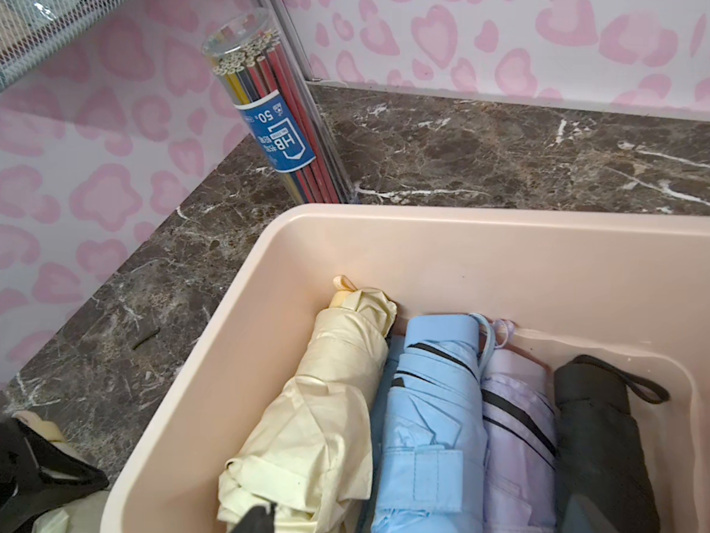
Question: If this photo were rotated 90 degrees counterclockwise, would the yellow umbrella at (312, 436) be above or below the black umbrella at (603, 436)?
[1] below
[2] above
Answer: 1

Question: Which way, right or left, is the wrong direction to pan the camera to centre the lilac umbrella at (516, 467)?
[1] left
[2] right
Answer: 1

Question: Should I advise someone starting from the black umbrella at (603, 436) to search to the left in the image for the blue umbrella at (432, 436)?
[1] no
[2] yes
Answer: 2

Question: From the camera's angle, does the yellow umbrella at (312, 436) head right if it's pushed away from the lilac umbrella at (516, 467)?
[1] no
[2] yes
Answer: 1

